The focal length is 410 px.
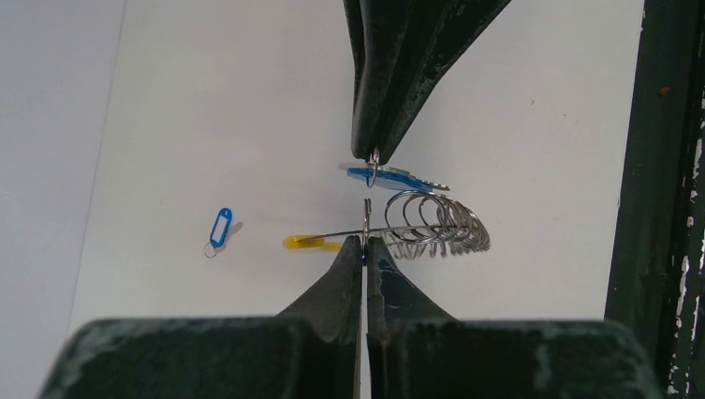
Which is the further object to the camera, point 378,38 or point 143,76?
point 143,76

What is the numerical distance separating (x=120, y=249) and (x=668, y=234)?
2.103ft

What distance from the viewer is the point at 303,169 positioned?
0.435 metres

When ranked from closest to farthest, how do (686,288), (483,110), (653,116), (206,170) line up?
(686,288) < (653,116) < (483,110) < (206,170)

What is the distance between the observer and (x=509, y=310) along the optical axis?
1.024 feet

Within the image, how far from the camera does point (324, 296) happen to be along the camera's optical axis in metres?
0.090

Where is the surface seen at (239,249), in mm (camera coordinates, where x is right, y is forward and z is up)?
(-130, 471, -58)

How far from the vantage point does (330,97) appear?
0.426m

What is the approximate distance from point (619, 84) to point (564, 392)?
0.333m

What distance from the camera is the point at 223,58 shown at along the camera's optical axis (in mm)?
521

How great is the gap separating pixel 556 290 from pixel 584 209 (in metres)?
0.065

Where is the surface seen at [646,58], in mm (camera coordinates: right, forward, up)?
(217, 285, 104)

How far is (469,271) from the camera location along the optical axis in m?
0.332

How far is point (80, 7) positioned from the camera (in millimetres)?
604

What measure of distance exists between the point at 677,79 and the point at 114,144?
0.690 m

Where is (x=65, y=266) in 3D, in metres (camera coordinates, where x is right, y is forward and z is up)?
(-0.435, 0.627, -0.102)

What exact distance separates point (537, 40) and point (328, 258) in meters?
0.271

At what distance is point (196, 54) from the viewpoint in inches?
21.72

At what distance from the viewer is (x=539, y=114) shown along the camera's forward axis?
316mm

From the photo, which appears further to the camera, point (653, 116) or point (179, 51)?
point (179, 51)

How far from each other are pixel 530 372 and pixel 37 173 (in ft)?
2.364

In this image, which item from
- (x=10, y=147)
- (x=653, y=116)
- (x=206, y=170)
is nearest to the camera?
(x=653, y=116)

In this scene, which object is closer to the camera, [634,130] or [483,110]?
[634,130]
